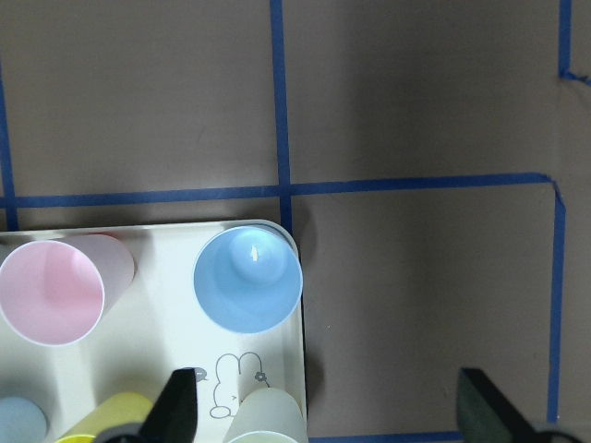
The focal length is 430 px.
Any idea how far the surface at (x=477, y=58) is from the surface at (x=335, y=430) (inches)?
about 14.0 in
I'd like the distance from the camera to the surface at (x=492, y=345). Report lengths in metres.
about 0.391 m
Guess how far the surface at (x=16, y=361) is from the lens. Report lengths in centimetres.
about 38.7 cm
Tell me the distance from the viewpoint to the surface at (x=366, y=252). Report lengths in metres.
about 0.379 m
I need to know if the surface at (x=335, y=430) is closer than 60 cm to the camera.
yep
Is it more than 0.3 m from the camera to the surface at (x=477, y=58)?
yep
